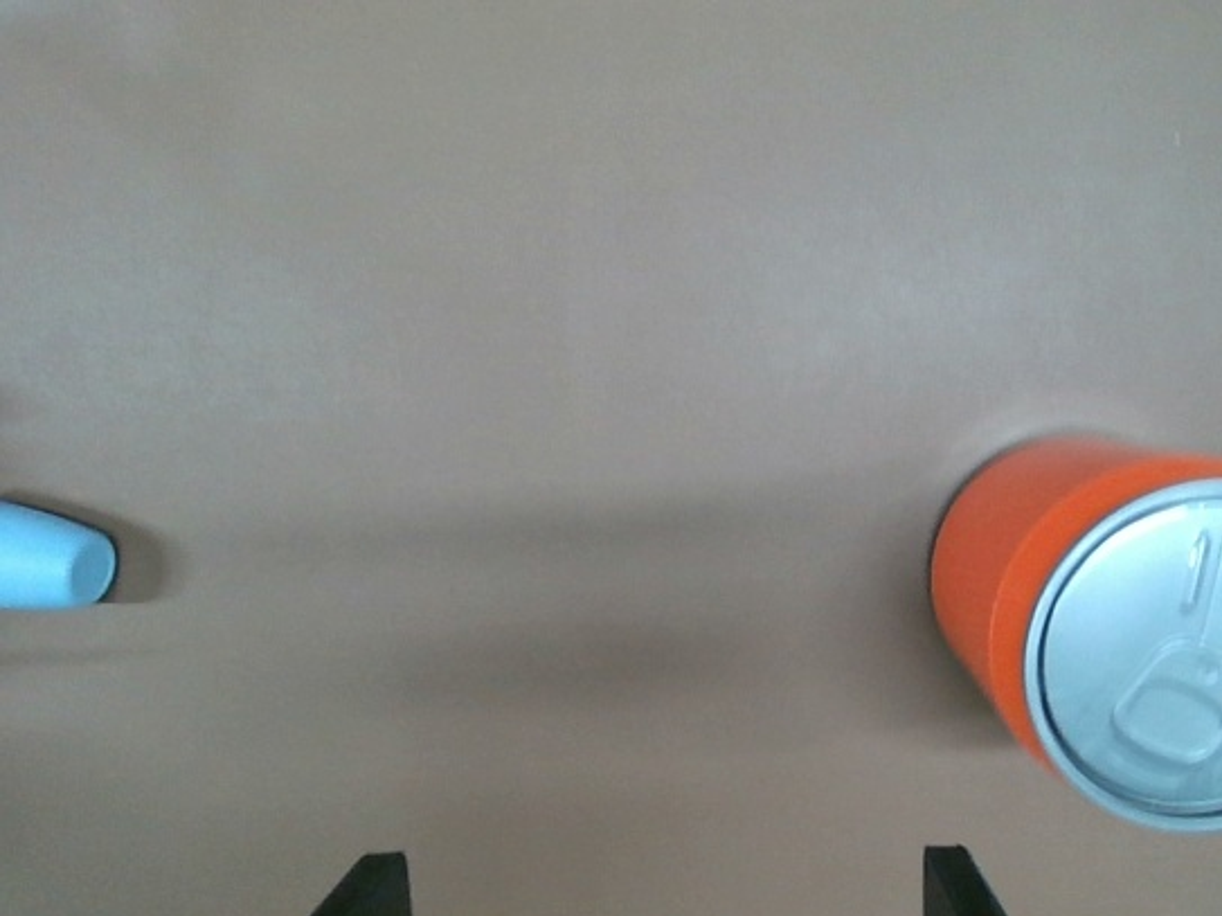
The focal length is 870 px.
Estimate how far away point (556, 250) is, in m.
0.57
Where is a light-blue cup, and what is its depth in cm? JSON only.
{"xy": [57, 561], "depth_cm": 58.1}
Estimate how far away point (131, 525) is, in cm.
63.3
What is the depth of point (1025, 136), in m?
0.54
